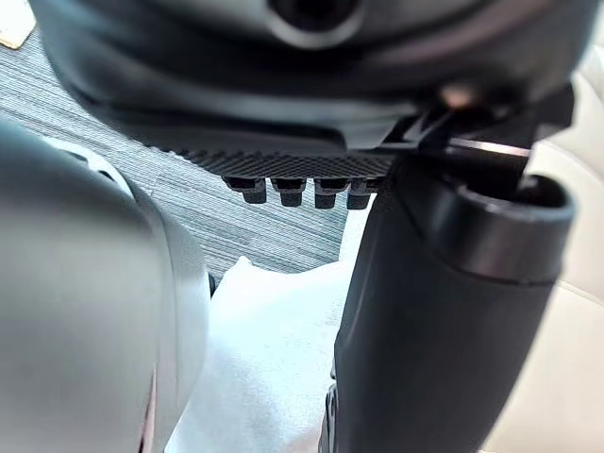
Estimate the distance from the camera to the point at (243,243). about 62 centimetres
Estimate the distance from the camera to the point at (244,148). about 6 centimetres
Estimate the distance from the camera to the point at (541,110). about 5 centimetres
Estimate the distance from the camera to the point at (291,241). about 66 centimetres
